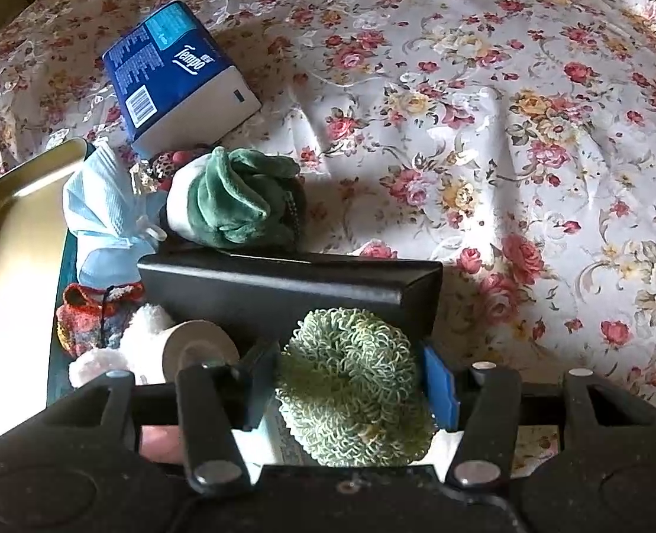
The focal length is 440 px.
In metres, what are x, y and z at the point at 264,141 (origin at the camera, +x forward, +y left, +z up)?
(0.319, 0.048, 0.093)

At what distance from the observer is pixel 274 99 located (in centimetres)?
33.0

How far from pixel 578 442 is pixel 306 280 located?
14.8 centimetres

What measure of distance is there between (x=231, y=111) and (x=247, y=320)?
18.0 cm

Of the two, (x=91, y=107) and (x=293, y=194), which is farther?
(x=91, y=107)

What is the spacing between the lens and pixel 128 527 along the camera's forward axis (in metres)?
0.044

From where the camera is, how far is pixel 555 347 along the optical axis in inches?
7.43

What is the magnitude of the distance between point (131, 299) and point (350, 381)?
0.184 m

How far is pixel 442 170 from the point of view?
25.8 centimetres

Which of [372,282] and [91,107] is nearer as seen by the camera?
[372,282]

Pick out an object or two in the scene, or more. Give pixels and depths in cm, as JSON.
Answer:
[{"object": "long black box", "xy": [292, 286], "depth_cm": 20.0}, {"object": "pale green knitted ball", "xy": [353, 387], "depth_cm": 12.4}]

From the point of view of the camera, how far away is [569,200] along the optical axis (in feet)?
0.711

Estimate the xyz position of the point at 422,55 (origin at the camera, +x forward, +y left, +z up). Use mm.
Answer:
(311, -72, 163)

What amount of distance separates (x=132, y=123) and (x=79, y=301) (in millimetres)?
135

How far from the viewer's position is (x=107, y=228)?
0.241m

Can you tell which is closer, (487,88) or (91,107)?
(487,88)

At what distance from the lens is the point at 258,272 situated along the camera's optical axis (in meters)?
0.212

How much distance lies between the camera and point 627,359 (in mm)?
172
